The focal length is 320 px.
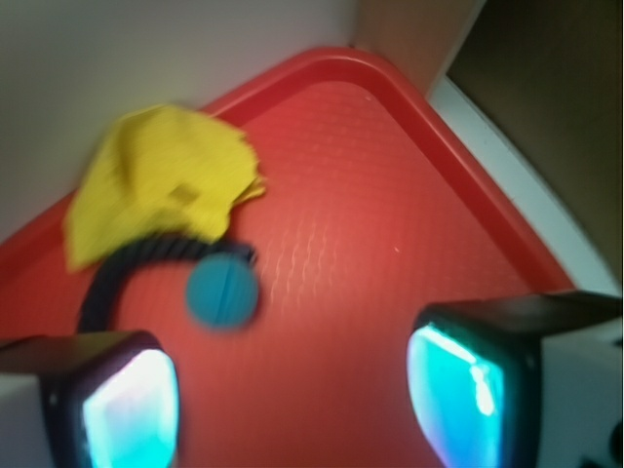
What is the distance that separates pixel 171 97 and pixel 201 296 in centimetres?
13.3

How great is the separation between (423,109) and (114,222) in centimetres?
21.9

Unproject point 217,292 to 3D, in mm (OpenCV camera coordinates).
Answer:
(-46, 32, 187)

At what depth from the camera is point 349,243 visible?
0.213m

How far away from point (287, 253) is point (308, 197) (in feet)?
0.136

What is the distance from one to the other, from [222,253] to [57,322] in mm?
126

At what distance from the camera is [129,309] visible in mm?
209

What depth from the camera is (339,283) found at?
20.9cm

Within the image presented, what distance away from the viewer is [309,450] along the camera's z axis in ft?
0.623

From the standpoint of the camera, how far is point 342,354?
0.200 metres

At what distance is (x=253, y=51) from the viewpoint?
216mm

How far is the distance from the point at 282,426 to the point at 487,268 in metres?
0.166

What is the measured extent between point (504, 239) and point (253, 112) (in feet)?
0.633

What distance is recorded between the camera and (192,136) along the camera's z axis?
8.26 inches

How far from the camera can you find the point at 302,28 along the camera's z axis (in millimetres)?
220

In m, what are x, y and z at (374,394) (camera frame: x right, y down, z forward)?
(0.048, 0.096, 0.195)

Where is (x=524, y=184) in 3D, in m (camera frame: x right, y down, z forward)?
(0.166, -0.039, 0.225)

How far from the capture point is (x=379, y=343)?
20.1 centimetres
